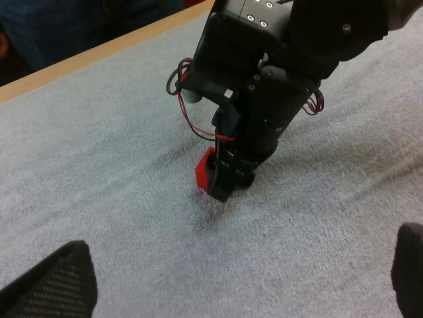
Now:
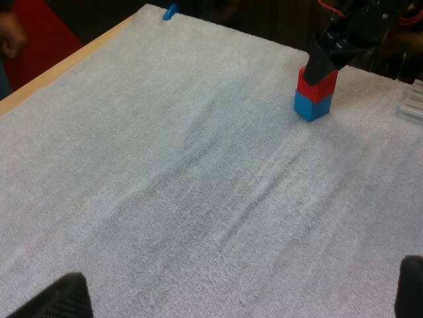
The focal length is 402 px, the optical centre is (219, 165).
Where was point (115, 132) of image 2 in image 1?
hidden
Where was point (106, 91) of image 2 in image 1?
hidden
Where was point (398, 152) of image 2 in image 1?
out of view
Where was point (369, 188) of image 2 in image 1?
out of view
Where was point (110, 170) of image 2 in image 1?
hidden
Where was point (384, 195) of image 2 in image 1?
out of view
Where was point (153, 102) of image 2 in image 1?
hidden
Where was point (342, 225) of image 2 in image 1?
out of view
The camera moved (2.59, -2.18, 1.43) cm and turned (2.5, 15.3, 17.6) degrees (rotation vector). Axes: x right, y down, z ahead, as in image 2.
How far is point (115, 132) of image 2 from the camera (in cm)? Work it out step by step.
In image 1: hidden, so can't triangulate
Depth ≈ 58.4 cm
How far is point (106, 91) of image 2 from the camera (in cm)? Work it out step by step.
In image 1: hidden, so can't triangulate
Depth ≈ 64.2 cm
